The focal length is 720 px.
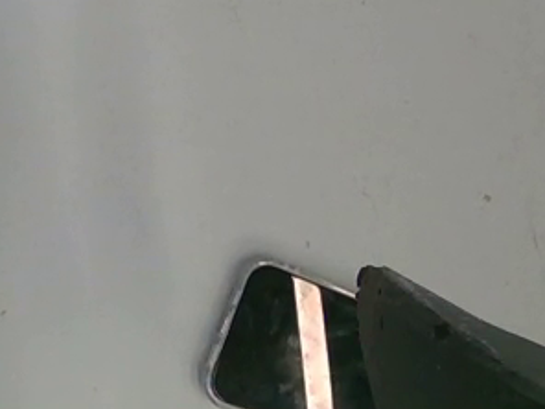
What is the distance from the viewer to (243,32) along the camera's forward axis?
1.196 ft

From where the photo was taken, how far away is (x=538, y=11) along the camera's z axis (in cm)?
42.3

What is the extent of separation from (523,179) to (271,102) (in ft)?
0.483

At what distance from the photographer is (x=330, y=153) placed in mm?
376

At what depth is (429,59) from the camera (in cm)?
39.9

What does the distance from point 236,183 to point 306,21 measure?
92 millimetres

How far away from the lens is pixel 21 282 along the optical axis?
0.319 meters

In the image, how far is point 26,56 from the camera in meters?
0.326

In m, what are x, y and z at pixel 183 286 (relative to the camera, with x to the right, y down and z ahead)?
(-0.044, 0.040, 0.346)

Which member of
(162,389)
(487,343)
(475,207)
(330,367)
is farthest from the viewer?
(475,207)

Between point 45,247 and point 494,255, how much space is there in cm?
23.6

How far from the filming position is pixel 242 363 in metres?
0.351

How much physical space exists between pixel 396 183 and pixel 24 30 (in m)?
0.203

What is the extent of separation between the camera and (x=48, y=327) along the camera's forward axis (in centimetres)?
32.3

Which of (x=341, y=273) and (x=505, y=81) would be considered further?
(x=505, y=81)

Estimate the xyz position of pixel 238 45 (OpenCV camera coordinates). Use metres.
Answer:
(-0.018, -0.080, 0.363)

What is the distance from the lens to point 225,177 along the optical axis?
357mm

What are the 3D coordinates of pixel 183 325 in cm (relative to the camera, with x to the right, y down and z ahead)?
(-4.3, 5.8, 34.5)

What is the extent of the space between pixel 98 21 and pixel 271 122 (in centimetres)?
9.9

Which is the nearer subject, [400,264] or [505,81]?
[400,264]

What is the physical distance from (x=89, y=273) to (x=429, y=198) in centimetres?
18.2

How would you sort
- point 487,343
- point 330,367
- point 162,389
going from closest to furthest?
1. point 487,343
2. point 162,389
3. point 330,367

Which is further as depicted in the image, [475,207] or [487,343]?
[475,207]
